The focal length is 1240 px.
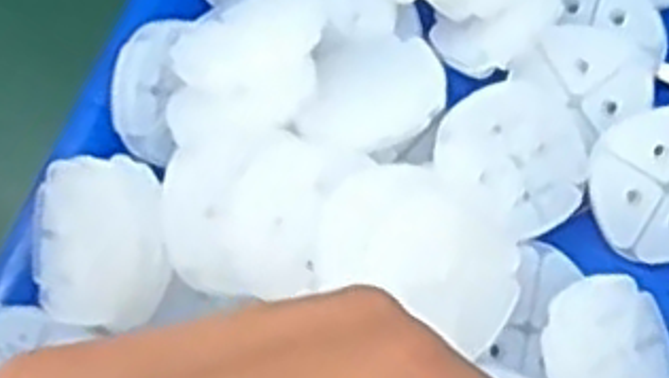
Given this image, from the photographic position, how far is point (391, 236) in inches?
10.02

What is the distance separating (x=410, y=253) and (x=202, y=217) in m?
0.04

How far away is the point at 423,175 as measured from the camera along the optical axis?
0.892 ft

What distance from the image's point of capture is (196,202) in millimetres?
259

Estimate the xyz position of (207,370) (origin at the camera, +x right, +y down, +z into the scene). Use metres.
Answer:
(-0.018, 0.026, 0.183)

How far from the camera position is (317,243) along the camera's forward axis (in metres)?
0.25

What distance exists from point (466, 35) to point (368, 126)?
35mm

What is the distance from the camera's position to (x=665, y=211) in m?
0.28

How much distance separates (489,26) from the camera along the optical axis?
29.0 centimetres

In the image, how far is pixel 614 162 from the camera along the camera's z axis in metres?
0.28

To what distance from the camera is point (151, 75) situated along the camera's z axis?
0.30 metres

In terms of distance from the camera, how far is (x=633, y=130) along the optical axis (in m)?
0.28

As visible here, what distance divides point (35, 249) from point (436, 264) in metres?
0.09

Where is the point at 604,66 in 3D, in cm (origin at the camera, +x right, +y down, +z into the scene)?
(6.4, -2.9, 28.8)

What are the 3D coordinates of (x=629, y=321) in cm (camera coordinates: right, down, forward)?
(6.5, 3.0, 26.9)
